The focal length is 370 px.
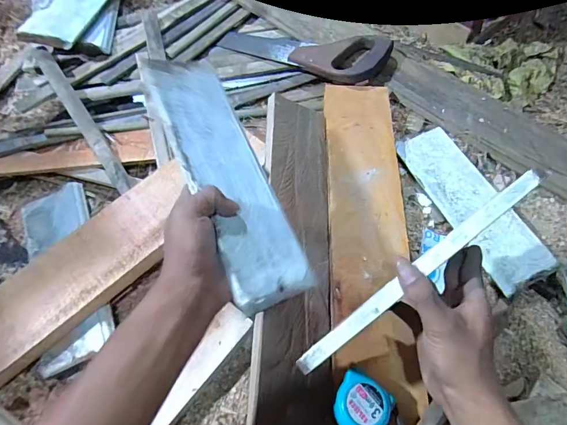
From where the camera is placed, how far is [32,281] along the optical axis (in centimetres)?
48.6

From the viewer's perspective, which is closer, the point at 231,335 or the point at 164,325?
the point at 164,325

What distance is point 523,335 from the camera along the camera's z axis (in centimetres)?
44.0

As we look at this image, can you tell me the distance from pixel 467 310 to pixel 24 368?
0.518 m

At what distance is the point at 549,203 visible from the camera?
1.726 feet

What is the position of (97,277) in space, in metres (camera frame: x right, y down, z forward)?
(-0.234, 0.083, 0.481)

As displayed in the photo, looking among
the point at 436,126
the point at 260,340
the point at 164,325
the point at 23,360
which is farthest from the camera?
the point at 436,126

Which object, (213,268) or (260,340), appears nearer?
(213,268)

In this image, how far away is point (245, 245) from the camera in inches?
13.01

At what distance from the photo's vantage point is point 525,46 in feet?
2.084

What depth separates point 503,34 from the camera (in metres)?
0.640

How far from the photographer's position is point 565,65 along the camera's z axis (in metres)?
0.636

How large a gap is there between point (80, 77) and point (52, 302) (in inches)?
15.41

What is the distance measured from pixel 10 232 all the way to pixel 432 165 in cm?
64.7

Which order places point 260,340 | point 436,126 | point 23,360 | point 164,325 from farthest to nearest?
1. point 436,126
2. point 23,360
3. point 260,340
4. point 164,325

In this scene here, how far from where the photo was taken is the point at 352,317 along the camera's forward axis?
1.061 feet

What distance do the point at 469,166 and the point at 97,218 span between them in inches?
21.08

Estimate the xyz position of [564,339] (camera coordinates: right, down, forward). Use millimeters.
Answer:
(344, 156, 437)

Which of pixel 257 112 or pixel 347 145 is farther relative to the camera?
pixel 257 112

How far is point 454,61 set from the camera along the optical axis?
60.6cm

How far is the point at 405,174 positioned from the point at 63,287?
49.4 cm

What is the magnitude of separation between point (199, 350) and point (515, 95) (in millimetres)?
626

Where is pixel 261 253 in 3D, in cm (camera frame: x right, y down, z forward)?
(-2.0, 3.7, 33.4)
